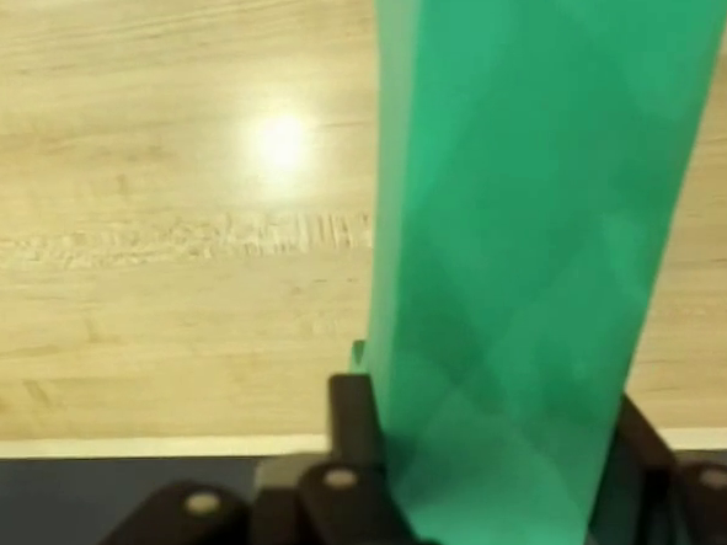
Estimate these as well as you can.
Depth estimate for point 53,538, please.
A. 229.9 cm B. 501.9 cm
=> A.
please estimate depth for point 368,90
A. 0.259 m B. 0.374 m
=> B.
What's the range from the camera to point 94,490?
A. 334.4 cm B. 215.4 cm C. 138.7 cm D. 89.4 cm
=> B.
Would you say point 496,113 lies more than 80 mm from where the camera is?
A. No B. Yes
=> B.
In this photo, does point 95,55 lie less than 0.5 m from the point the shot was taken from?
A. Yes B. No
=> A.
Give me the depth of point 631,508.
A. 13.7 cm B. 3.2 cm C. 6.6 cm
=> A.
